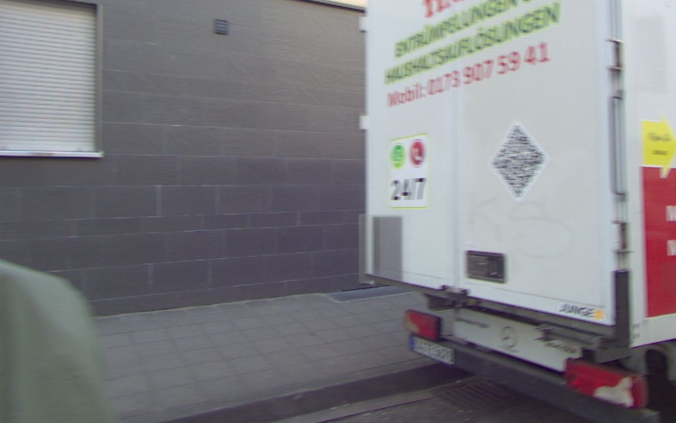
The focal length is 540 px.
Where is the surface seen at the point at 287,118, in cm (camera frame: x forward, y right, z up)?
(604, -58, 101)

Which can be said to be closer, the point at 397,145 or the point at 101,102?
the point at 397,145

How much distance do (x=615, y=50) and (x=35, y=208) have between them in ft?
15.8

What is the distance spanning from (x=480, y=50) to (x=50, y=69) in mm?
4090

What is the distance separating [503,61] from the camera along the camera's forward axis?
2738 millimetres

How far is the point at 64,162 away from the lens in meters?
5.03

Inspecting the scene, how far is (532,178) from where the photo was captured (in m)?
2.58

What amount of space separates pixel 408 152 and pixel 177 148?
285 cm

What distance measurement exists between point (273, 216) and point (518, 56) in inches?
151

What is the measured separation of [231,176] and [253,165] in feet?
0.97

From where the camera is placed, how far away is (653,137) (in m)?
2.33

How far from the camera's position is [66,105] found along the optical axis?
200 inches

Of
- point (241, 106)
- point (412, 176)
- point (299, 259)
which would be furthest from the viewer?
point (299, 259)

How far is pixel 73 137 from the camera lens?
5.13m

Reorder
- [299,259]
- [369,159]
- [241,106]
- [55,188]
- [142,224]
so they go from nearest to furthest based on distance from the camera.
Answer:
[369,159] < [55,188] < [142,224] < [241,106] < [299,259]

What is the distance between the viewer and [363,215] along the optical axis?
13.1ft

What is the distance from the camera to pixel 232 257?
588 centimetres

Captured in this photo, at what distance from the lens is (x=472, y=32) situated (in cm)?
293

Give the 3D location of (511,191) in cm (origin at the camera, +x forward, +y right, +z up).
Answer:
(269, 88, 10)

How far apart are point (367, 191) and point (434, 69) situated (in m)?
1.09

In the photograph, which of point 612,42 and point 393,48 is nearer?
point 612,42

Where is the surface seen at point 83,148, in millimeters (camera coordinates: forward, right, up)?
(5188, -2439, 589)

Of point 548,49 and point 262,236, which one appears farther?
point 262,236
